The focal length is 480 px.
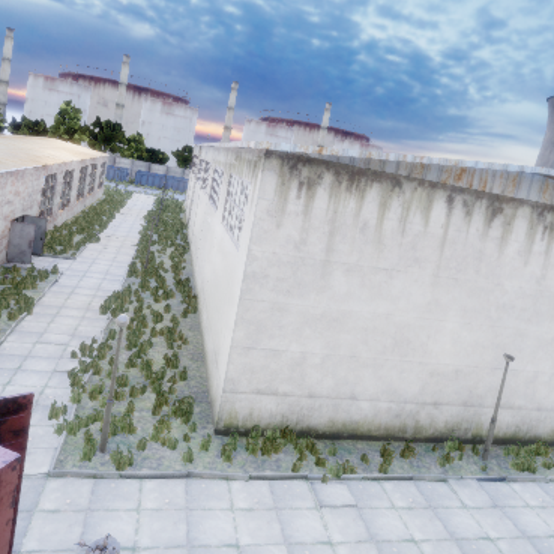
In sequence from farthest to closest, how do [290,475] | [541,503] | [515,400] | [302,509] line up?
[515,400], [541,503], [290,475], [302,509]

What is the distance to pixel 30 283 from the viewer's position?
23.3 metres

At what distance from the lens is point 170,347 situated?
62.0ft

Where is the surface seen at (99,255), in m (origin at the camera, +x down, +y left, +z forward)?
(-1.49, 10.99, 30.62)

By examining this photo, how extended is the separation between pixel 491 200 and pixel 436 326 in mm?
4139

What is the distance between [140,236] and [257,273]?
27.1 meters

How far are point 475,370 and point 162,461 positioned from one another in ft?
31.3

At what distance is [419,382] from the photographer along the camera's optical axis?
49.2ft

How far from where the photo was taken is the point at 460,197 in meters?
13.7

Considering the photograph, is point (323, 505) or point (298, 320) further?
point (298, 320)

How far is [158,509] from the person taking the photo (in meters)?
11.1

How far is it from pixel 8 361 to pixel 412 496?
500 inches

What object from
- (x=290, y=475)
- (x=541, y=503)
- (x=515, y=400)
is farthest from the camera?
(x=515, y=400)

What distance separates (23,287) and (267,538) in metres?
16.9

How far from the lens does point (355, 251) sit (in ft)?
44.1

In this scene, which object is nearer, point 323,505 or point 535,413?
point 323,505

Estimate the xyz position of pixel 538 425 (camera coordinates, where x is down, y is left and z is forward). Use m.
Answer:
(4.87, -8.76, 16.43)

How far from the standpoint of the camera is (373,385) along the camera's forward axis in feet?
48.2

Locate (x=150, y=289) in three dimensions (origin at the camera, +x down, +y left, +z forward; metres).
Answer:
(0.47, 6.44, 25.36)

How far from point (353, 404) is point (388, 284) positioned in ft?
12.2

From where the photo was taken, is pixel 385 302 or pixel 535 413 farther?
pixel 535 413

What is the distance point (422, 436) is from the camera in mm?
15536

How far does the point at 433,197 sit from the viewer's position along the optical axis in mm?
13488
